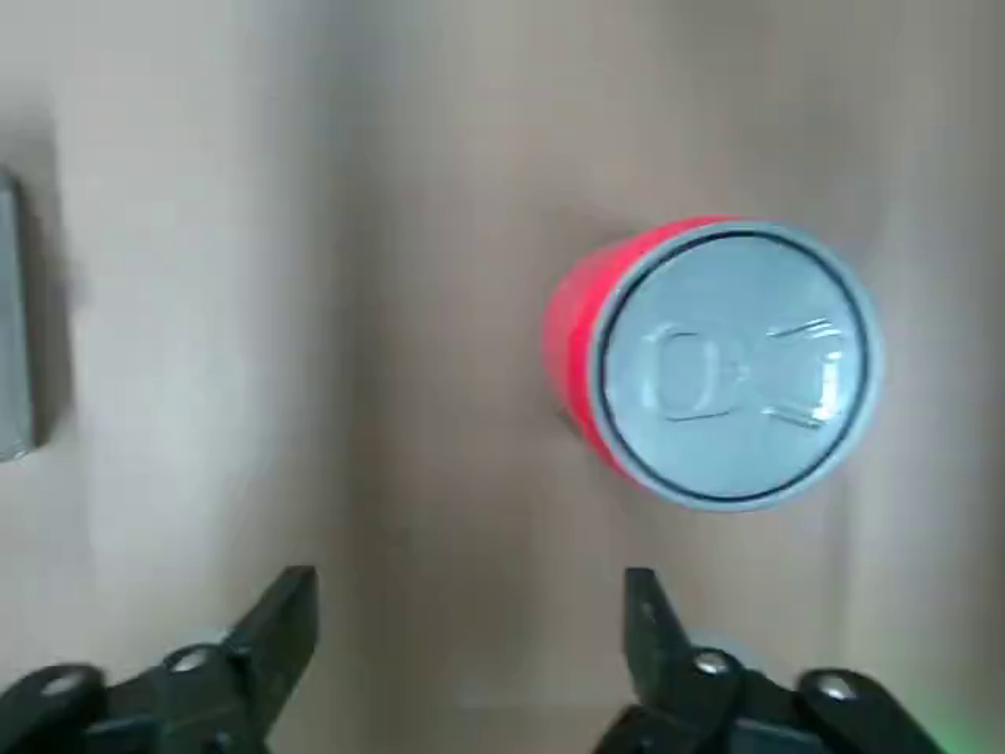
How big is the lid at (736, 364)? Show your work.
Actual span ≈ 16.4 cm
Endpoints: (736, 223), (736, 509)
Span in pixels = 509 - 223 = 286 px
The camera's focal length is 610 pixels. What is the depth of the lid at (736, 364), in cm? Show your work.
Depth = focal length * actual span / span in pixels = 610 * 16.4 / 286 = 35.0 cm
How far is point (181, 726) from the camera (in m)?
0.078
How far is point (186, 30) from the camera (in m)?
0.504
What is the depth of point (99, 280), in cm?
53.1
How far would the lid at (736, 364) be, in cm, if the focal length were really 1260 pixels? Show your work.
Depth = focal length * actual span / span in pixels = 1260 * 16.4 / 286 = 72.3 cm
